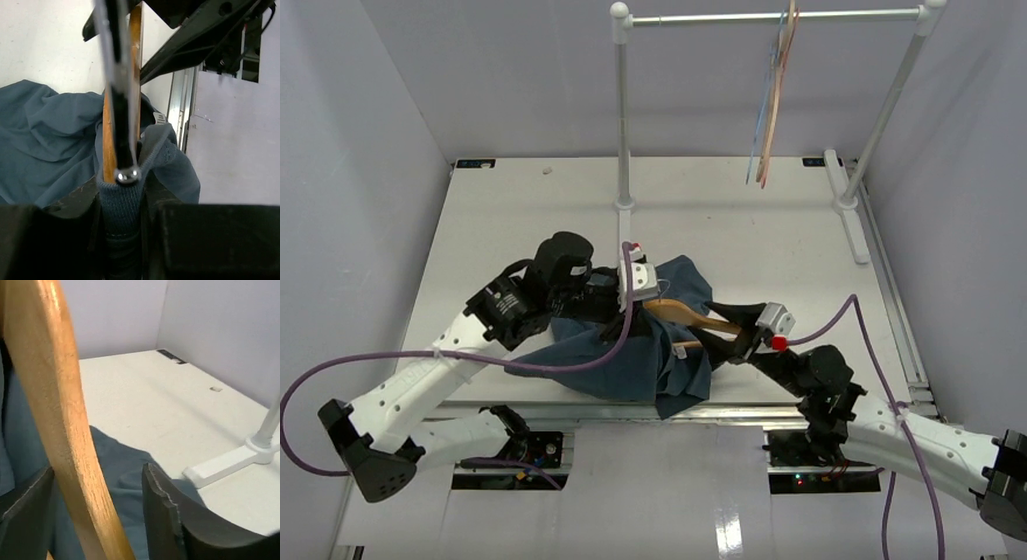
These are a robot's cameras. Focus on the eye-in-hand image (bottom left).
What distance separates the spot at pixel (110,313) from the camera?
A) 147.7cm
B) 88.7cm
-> B
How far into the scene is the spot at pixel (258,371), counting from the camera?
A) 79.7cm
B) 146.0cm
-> A
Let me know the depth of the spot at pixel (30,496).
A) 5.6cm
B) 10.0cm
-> B
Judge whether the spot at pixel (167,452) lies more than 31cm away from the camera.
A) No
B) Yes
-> B
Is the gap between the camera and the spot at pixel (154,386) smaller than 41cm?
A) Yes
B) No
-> B
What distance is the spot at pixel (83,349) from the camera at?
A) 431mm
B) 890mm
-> B
